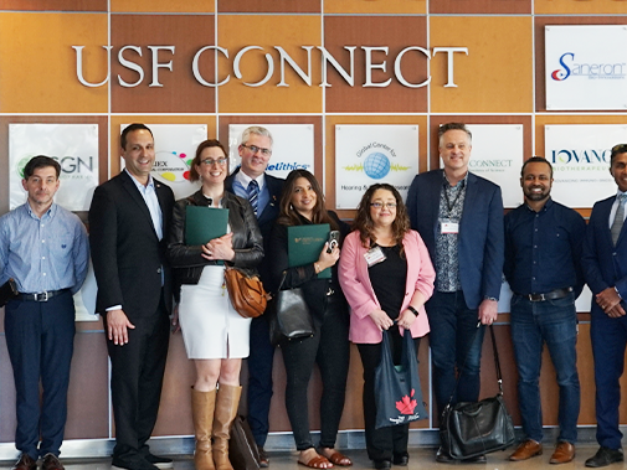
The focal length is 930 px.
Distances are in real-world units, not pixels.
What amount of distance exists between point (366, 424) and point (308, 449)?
0.37 m

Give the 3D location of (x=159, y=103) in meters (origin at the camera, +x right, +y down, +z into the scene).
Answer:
(-0.96, -0.82, 5.73)

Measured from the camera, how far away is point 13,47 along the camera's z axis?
219 inches

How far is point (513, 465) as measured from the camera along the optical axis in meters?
5.53

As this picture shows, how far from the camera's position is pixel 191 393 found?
17.4 feet

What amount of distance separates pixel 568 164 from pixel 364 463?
2318 millimetres

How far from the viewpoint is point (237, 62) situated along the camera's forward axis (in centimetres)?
581

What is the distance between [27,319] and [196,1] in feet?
7.37

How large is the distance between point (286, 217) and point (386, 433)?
1376mm

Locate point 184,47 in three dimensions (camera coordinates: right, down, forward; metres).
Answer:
(-0.81, -1.18, 5.77)

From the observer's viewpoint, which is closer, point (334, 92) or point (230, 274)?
point (230, 274)

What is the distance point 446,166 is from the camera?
5722 mm

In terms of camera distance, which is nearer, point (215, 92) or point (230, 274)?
point (230, 274)

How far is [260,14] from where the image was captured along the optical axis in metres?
5.85

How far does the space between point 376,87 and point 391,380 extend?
6.19 feet

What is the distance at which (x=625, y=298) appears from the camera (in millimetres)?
5497

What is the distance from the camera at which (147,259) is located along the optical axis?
503 cm

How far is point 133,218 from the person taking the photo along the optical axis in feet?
16.5

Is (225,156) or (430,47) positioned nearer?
(225,156)

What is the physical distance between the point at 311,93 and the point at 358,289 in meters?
1.40

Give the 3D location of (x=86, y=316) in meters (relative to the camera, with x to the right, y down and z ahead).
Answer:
(-1.40, 0.50, 5.60)
